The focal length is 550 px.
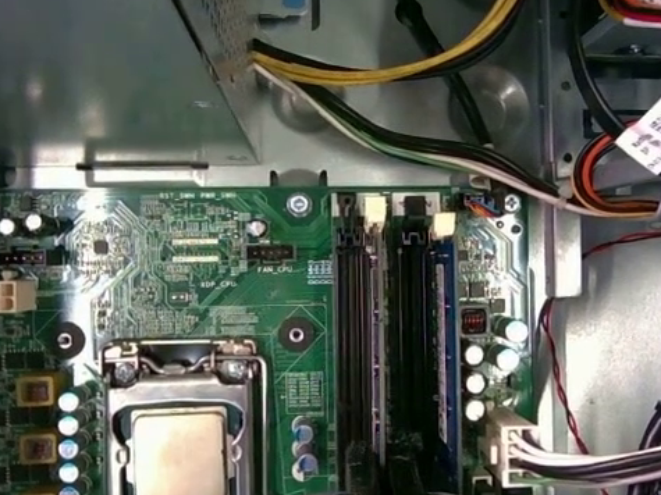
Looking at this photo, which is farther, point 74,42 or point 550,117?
point 550,117

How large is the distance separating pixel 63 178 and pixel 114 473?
99mm

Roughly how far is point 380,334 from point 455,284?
28 mm

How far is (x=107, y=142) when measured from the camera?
6.21 inches

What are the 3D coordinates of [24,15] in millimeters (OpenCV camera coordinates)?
(-41, -31, 75)

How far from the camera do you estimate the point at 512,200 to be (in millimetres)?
188

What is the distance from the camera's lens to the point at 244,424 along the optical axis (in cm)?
17.8

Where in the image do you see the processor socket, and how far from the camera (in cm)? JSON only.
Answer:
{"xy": [182, 444], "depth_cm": 17.7}

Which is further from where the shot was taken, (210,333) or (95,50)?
(210,333)

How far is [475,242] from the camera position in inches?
7.40

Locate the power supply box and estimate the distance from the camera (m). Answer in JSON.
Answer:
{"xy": [56, 36], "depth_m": 0.082}

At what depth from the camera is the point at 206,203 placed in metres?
0.185

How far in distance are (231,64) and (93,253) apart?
91 mm

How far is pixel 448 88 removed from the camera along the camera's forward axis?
7.89 inches

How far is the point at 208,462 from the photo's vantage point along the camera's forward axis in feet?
0.581

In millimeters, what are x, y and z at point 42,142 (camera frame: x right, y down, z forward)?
(-81, -29, 156)

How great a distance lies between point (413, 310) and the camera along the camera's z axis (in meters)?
0.176

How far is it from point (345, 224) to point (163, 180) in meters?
0.064
